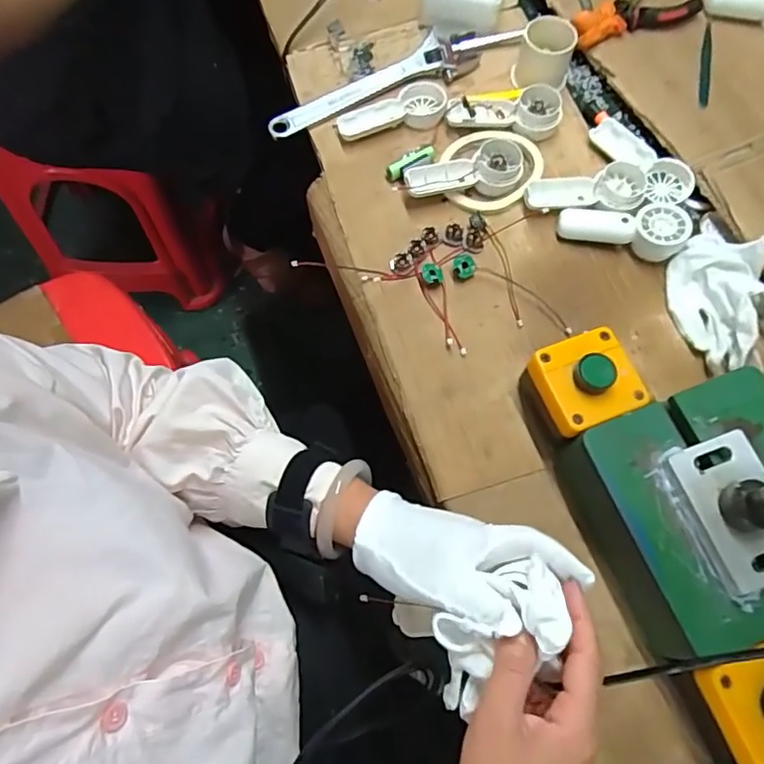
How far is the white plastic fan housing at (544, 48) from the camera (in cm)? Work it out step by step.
Edges: (546, 15), (525, 87)
True size ≈ 7.4 cm
Apparent size = √((546 − 525)² + (87 − 15)²) = 75 px
Focal length ≈ 570 px
Distance = focal length × true size / apparent size = 570 × 7.4 / 75 = 56.2 cm
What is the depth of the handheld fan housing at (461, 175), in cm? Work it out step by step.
Edges: (406, 169), (523, 167)
True size ≈ 11.0 cm
Apparent size = √((523 − 406)² + (169 − 167)²) = 117 px
Distance = focal length × true size / apparent size = 570 × 11.0 / 117 = 53.6 cm
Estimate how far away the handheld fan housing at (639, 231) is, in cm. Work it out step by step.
Edges: (556, 231), (692, 231)
True size ≈ 12.4 cm
Apparent size = 692 − 556 = 136 px
Distance = focal length × true size / apparent size = 570 × 12.4 / 136 = 52.0 cm
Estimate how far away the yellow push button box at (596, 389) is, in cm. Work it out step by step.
Edges: (541, 403), (632, 362)
True size ≈ 7.7 cm
Apparent size = √((632 − 541)² + (403 − 362)²) = 100 px
Distance = focal length × true size / apparent size = 570 × 7.7 / 100 = 43.9 cm
